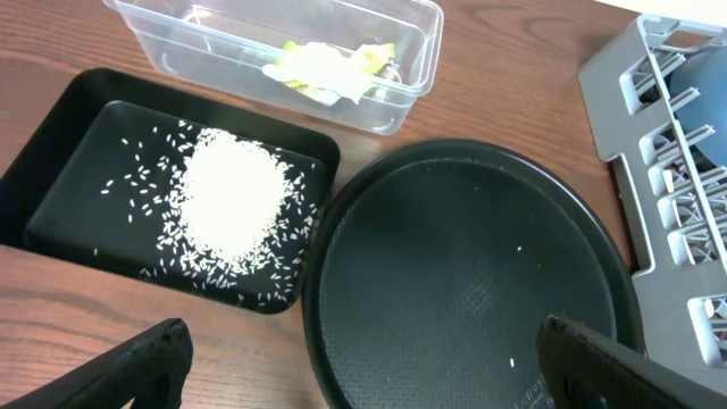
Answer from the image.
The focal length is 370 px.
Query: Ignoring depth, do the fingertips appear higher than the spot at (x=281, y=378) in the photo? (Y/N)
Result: Y.
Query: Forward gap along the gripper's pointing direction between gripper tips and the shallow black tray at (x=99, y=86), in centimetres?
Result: Around 32.0 centimetres to go.
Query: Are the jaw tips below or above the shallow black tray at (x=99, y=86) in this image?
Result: The jaw tips appear below the shallow black tray at (x=99, y=86) in the image.
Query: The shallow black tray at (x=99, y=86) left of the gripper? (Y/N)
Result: Y
